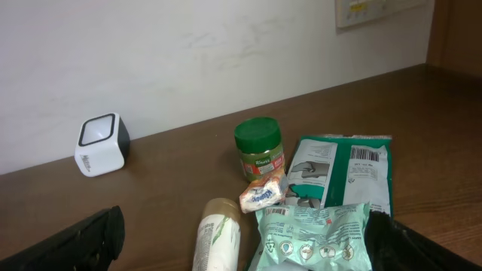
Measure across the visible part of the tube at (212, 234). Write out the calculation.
Actual span ≈ 4.5 cm
Edge pixels: (197, 233), (239, 238)
Span in pixels = √((239 - 197)² + (238 - 233)²) = 42 px
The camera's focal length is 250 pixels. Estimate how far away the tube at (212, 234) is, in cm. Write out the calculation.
Depth = focal length × actual span / span in pixels = 250 × 4.5 / 42 = 26.8 cm
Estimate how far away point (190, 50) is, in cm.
54.7
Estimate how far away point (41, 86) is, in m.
0.546
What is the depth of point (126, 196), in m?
0.424
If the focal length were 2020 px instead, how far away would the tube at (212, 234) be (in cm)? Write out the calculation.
Depth = focal length × actual span / span in pixels = 2020 × 4.5 / 42 = 216.4 cm
